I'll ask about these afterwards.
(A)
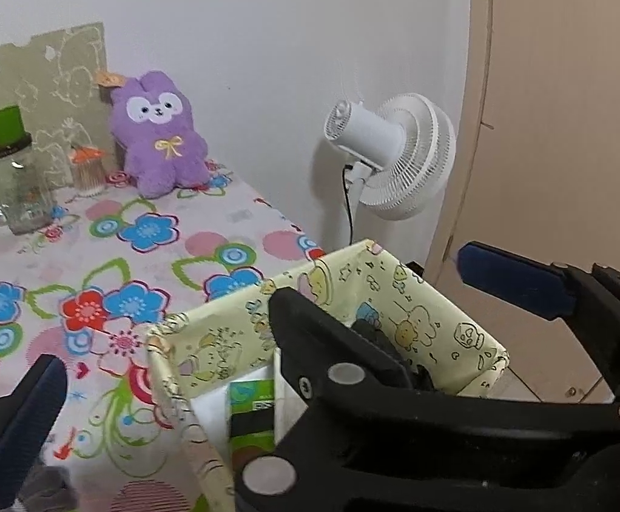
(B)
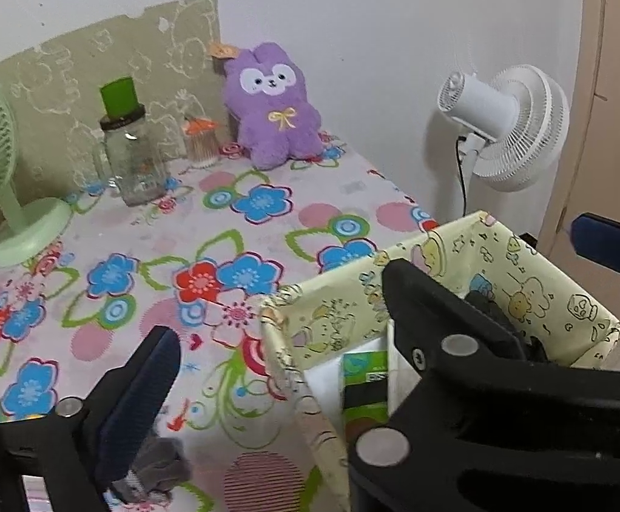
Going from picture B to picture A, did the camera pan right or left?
Right
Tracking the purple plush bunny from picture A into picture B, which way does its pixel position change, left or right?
Right
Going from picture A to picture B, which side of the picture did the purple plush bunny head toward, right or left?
Right
